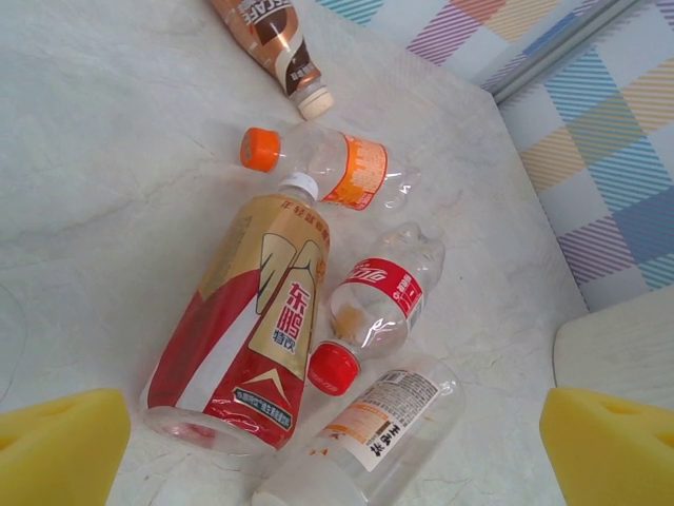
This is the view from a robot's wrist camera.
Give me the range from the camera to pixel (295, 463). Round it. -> 0.22 metres
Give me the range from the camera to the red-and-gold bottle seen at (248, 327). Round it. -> 0.20 metres
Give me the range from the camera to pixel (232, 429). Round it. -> 0.18 metres
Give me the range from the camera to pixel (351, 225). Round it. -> 0.37 metres
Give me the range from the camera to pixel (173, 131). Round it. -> 0.30 metres
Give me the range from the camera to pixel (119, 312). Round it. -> 0.23 metres
